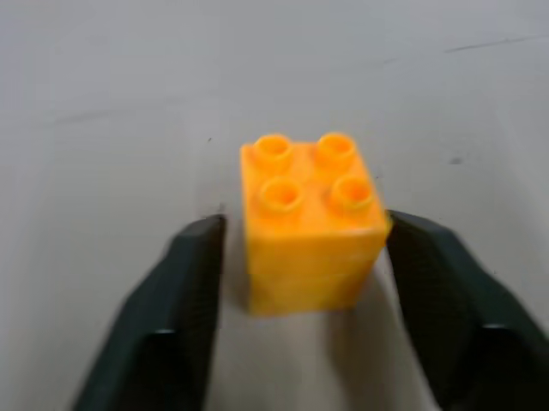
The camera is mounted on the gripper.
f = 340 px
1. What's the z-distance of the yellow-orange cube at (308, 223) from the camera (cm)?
7.5 centimeters
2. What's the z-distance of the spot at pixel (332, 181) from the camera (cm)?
8.4 centimeters
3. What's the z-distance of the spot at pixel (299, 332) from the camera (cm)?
9.6 centimeters
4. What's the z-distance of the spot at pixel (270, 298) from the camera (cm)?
9.1 centimeters
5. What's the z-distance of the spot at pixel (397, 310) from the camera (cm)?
10.0 centimeters
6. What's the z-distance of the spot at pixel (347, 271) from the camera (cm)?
8.6 centimeters
